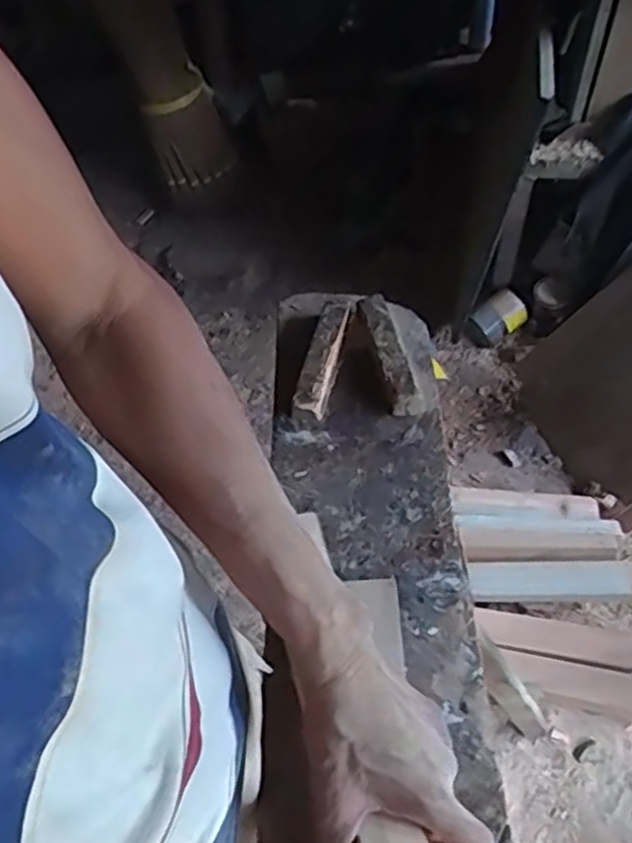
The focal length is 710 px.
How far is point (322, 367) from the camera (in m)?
0.941
